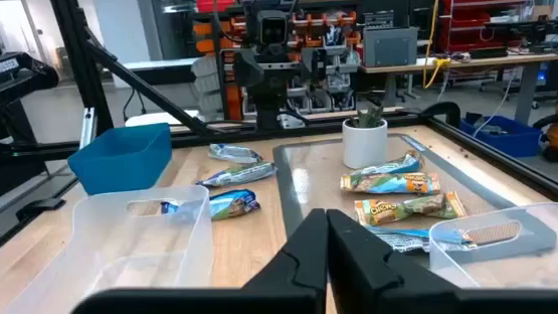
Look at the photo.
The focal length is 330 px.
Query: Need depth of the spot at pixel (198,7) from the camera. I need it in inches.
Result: Estimated at 100.3 in.
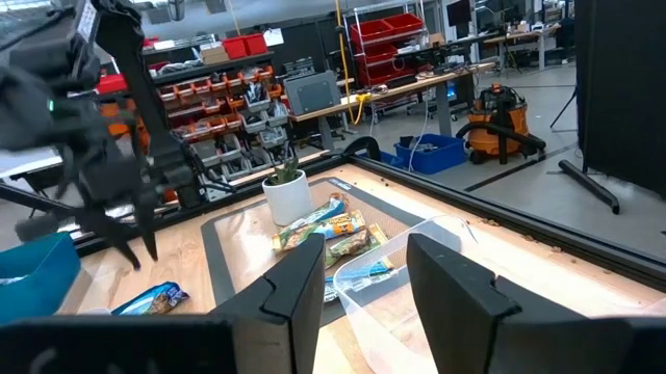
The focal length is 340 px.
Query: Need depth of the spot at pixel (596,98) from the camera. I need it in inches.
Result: Estimated at 80.9 in.
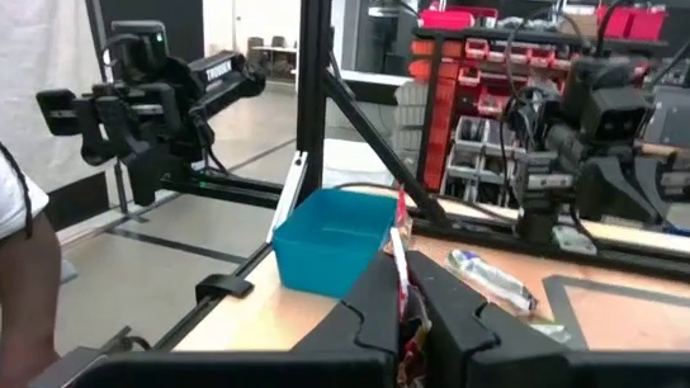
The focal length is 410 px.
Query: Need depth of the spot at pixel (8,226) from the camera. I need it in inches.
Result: Estimated at 26.7 in.
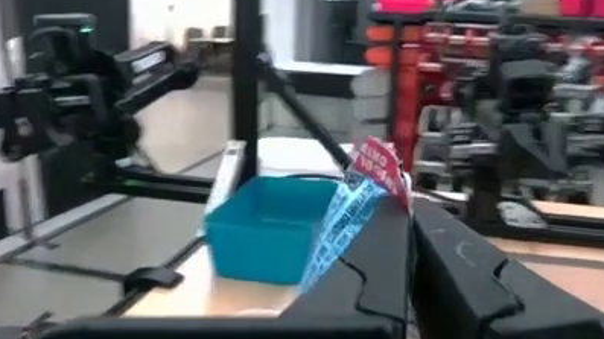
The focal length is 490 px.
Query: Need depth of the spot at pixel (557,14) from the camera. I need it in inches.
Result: Estimated at 76.9 in.
